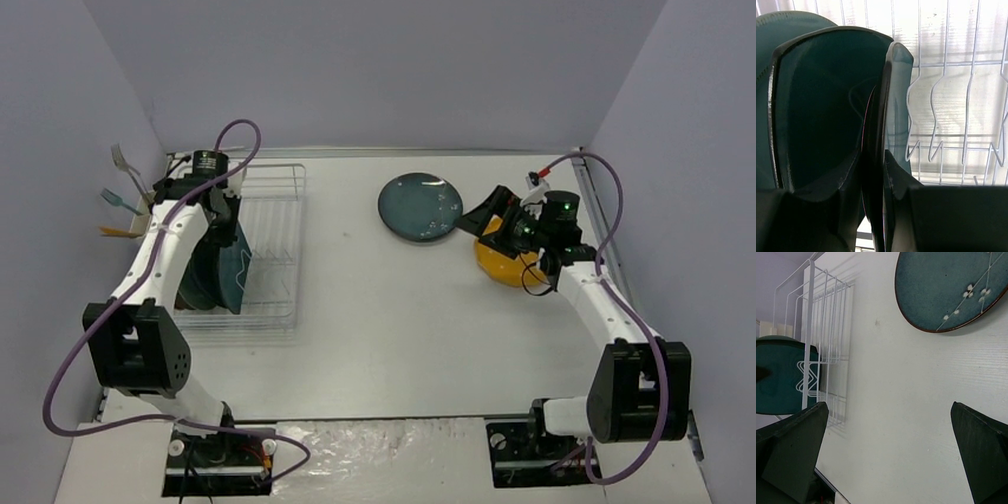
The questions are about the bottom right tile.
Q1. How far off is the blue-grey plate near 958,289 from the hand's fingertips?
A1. Around 22.7 centimetres, I'd say.

